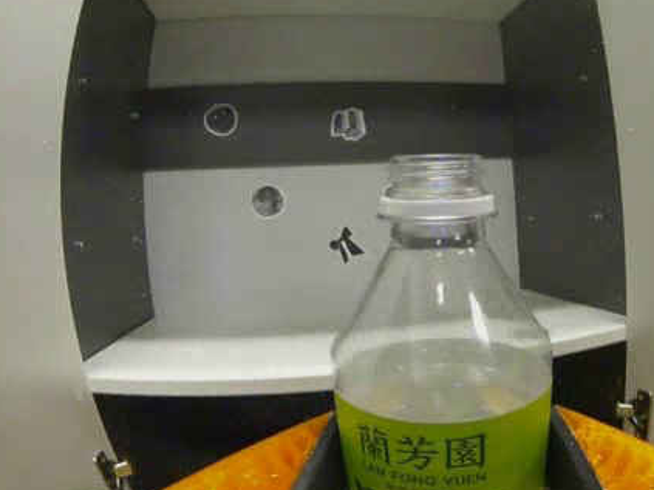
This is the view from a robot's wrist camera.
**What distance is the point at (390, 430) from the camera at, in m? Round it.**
0.11 metres

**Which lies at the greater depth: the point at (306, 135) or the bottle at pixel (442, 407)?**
The point at (306, 135)

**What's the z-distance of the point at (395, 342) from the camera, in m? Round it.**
0.11 metres

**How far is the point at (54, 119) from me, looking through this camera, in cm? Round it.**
30 centimetres

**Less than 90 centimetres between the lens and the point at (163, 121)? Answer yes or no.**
Yes

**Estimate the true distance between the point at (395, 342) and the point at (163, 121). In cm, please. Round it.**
54 centimetres

